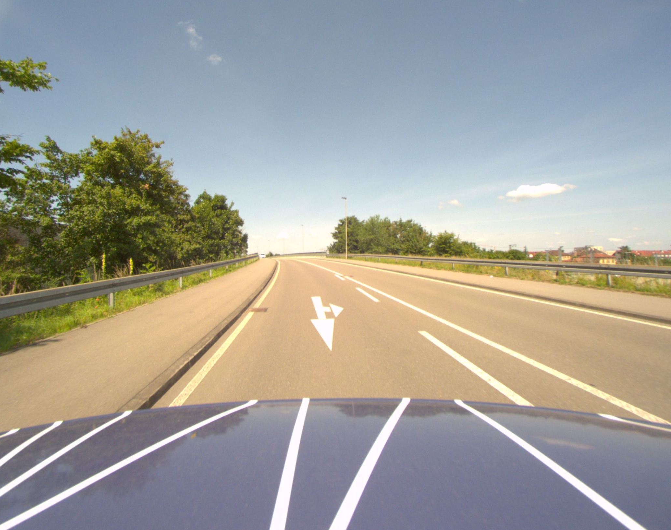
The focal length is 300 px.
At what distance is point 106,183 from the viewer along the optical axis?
1212 centimetres

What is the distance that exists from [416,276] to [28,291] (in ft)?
52.7

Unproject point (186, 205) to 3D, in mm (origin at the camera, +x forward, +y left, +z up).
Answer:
(19307, 10335, 4096)

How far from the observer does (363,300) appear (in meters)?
9.57

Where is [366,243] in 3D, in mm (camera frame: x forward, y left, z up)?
(37694, -3709, 2742)

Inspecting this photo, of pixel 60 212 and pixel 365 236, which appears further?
pixel 365 236

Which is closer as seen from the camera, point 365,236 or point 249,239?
point 365,236

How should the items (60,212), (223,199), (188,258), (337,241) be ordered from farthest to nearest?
1. (337,241)
2. (223,199)
3. (188,258)
4. (60,212)

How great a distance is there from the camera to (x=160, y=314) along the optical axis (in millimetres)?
6869

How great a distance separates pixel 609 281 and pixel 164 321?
12.3 metres

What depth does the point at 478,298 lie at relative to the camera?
986cm

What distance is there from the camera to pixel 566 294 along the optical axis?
32.5 ft

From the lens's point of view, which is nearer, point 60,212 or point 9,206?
point 9,206

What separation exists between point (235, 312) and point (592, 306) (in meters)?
8.88

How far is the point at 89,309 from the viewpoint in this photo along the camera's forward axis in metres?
6.46

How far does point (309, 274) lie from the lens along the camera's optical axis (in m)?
19.7

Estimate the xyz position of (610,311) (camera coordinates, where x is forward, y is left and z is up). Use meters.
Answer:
(7.45, -6.18, -1.02)

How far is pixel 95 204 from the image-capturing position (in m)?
9.48

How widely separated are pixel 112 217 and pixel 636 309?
49.3 ft

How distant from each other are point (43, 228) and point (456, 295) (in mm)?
14050

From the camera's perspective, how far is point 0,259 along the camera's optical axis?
658cm

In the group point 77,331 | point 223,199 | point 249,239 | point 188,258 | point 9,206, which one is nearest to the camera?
point 77,331

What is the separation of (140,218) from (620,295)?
16.4 metres
